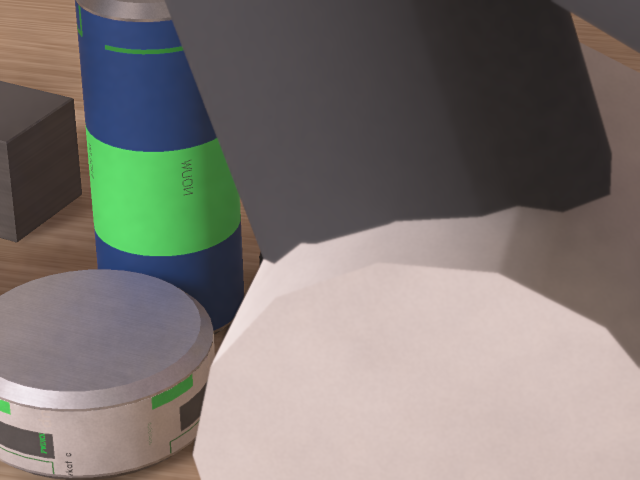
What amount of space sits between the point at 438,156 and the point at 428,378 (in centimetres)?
4.5

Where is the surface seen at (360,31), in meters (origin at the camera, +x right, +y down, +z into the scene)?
(0.008, -0.041, 0.403)

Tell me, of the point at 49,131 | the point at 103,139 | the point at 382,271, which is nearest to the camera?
the point at 382,271

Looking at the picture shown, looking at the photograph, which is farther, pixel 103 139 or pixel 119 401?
pixel 103 139

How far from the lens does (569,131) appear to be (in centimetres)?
43.1

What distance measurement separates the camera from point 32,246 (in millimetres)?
806

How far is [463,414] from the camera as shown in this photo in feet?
1.375

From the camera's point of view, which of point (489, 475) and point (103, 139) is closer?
point (489, 475)

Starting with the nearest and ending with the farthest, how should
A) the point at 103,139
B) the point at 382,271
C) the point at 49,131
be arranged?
1. the point at 382,271
2. the point at 103,139
3. the point at 49,131

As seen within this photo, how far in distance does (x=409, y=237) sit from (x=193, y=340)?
0.897 ft

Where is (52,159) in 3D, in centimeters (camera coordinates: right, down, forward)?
(-10.7, -3.2, 81.7)

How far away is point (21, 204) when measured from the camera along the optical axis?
0.805m

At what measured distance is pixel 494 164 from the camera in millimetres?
419

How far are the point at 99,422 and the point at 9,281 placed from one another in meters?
0.143

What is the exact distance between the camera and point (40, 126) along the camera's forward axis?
80.4 centimetres

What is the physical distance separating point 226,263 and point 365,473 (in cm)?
30.6

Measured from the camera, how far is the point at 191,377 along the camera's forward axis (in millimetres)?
671

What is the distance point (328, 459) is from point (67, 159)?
0.415 meters

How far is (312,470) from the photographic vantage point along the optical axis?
0.435 m

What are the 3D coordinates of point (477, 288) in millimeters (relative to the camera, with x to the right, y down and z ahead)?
(31, 10, 404)

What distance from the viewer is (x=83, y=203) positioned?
0.836 metres

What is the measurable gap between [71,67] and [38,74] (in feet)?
0.053

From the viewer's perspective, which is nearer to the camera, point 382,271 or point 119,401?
point 382,271
